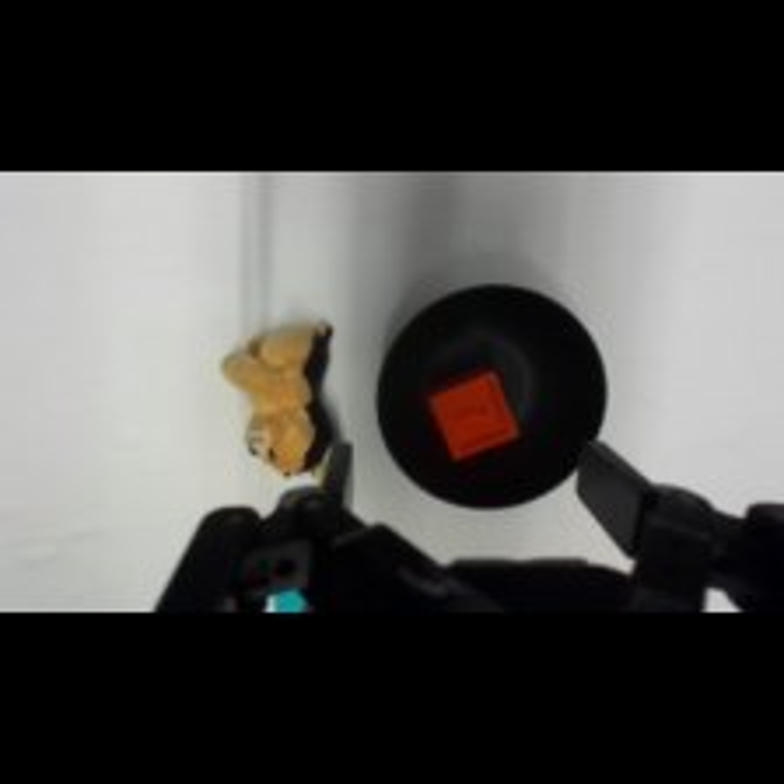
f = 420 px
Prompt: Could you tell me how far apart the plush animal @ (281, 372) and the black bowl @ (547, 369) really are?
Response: 22.2 cm.

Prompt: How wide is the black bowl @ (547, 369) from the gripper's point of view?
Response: 17.6 cm.

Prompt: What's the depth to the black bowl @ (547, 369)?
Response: 36.4 cm.

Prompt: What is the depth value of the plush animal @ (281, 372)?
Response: 32.7 cm.

